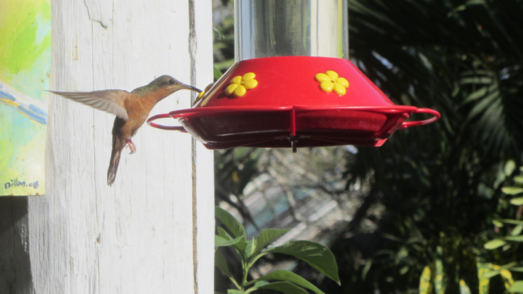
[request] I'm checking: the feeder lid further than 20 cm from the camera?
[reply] Yes
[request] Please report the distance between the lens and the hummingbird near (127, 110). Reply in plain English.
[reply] Depth: 53.5 cm.
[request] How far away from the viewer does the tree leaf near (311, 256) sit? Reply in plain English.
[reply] I'd estimate 61.9 cm.
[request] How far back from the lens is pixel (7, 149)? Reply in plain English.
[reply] It's 52.4 cm away.
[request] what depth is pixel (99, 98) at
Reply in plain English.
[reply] Pixel (99, 98) sits about 51.5 cm away.
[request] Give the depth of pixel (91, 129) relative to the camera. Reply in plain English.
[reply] Roughly 54.2 cm from the viewpoint.
